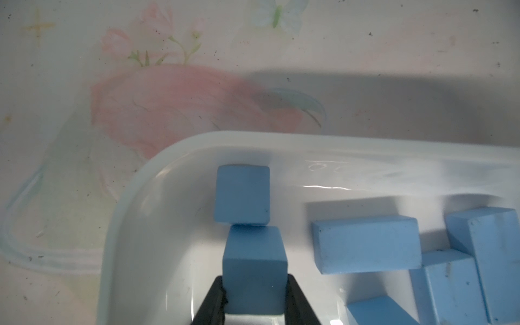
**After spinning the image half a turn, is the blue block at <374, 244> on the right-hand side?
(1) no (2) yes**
(1)

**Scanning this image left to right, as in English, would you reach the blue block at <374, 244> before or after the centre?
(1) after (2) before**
(1)

